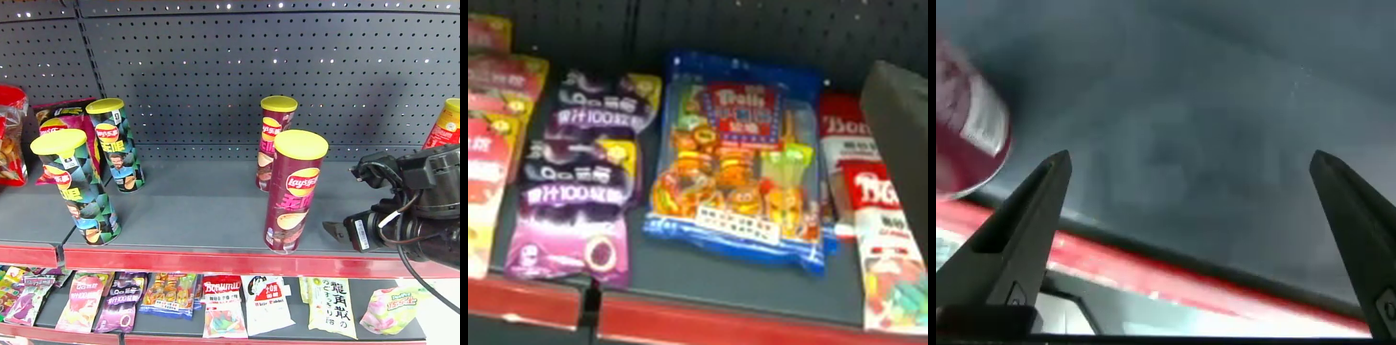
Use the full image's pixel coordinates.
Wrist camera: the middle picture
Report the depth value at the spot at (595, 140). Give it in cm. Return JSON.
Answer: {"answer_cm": 67.5}
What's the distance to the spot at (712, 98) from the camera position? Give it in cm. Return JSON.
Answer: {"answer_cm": 70.6}
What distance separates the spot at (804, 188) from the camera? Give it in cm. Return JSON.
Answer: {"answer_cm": 67.1}
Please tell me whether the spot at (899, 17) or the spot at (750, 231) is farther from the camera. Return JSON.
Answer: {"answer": "spot at (899, 17)"}
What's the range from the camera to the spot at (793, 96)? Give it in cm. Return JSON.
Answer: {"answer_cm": 73.7}
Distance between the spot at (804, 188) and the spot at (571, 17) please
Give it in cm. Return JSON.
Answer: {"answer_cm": 29.6}
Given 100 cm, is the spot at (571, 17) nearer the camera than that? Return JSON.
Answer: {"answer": true}
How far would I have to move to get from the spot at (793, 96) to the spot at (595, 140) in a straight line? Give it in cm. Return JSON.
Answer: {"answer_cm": 21.4}
